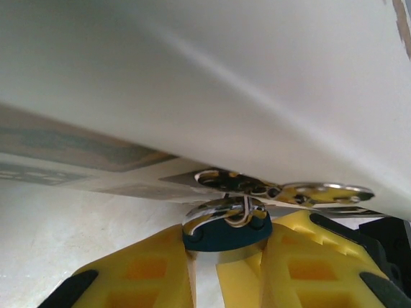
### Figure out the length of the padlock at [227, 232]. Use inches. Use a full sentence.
The object referred to as the padlock at [227, 232] is roughly 1.0 in long.

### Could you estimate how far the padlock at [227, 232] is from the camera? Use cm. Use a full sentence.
The distance between the lens and the padlock at [227, 232] is 7.7 cm.

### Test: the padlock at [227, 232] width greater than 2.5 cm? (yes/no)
no

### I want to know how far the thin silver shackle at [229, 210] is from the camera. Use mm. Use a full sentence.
Measured from the camera, the thin silver shackle at [229, 210] is 77 mm away.

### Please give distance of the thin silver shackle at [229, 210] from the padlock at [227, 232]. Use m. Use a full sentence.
The real-world distance between the thin silver shackle at [229, 210] and the padlock at [227, 232] is approximately 0.006 m.

